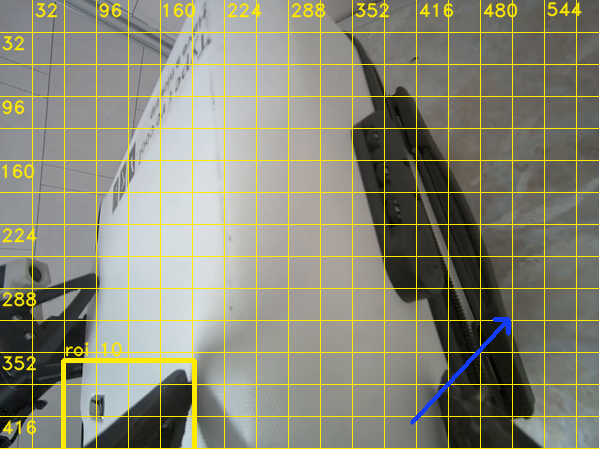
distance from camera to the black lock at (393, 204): 9.9 cm
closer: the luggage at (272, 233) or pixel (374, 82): the luggage at (272, 233)
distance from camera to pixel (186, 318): 11.4 cm
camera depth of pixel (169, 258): 13.5 cm
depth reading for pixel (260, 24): 11.6 cm
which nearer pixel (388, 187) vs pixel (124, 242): pixel (388, 187)
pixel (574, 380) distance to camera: 15.7 cm
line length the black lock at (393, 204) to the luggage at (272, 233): 4.9 cm
